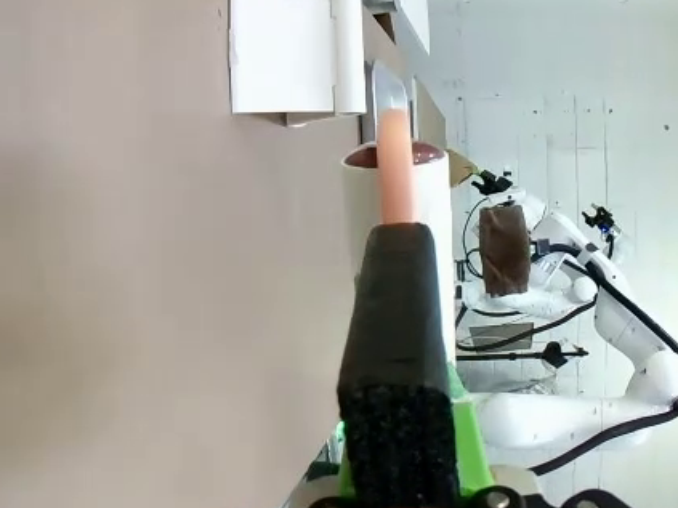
**How long is the brown cloth at (x=504, y=226) in actual size, in millimeters?**
about 155 mm

**To grasp the brown cloth at (x=504, y=226), what opening width is needed, in millimeters?**
about 82 mm

